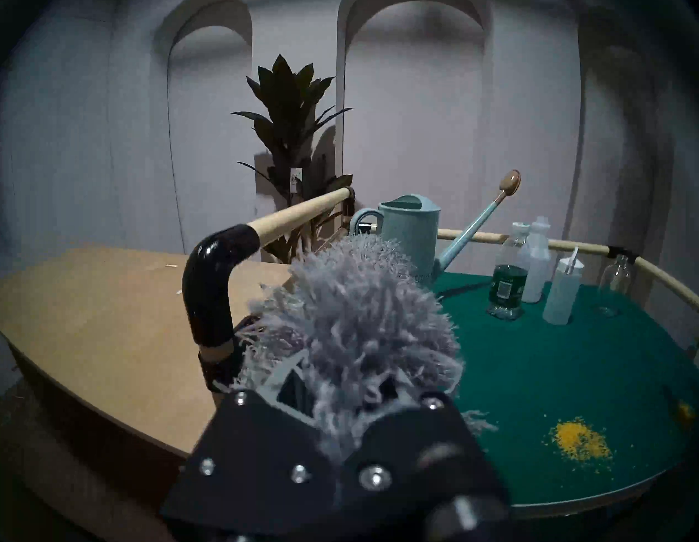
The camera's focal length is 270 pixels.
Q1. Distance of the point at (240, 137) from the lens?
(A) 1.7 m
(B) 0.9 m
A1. (A) 1.7 m

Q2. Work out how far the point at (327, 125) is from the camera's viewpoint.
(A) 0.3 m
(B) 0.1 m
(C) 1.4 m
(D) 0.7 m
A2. (C) 1.4 m

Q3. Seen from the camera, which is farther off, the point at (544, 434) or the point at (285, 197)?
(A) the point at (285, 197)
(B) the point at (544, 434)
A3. (A) the point at (285, 197)

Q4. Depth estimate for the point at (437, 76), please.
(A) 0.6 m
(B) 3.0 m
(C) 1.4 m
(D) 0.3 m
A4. (C) 1.4 m

